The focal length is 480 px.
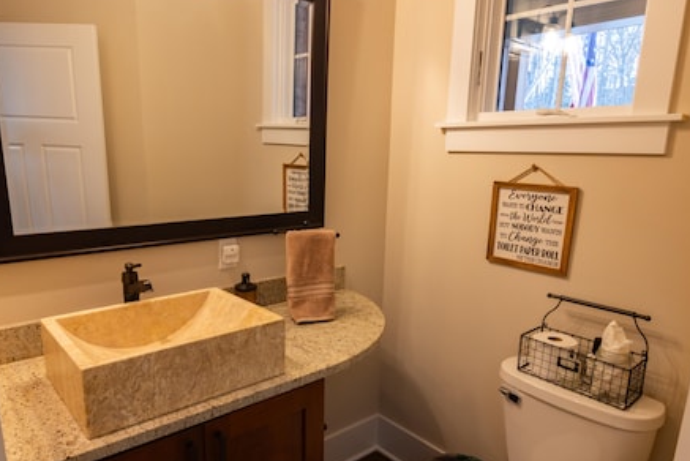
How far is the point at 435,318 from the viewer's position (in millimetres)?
2003

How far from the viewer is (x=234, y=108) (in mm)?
1615

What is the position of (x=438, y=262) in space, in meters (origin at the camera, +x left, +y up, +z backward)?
(-0.38, -0.14, -1.97)

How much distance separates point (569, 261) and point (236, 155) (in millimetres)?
1158

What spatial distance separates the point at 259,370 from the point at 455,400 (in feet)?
3.68

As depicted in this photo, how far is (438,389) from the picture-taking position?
6.60ft

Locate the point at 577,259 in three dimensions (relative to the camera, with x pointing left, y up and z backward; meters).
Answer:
(-0.74, -0.10, -1.58)

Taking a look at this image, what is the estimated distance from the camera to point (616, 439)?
1312mm

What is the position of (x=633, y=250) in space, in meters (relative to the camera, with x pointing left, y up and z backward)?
(-0.85, -0.06, -1.45)

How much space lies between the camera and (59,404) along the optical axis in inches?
38.6

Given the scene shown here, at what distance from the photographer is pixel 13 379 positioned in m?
1.08

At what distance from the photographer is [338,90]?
1.89m

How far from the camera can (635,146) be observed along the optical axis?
4.66 feet

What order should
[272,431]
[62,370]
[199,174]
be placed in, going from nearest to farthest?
[62,370], [272,431], [199,174]

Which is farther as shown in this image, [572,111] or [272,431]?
[572,111]

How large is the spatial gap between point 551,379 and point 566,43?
42.3 inches

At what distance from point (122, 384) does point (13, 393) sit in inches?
13.5

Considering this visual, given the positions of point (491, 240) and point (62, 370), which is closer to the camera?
point (62, 370)

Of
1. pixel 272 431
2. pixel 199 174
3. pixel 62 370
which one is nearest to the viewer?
pixel 62 370

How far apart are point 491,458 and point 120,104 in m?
1.82

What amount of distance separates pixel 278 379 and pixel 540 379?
85 cm

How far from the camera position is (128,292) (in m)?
1.32

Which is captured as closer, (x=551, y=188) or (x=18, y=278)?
(x=18, y=278)
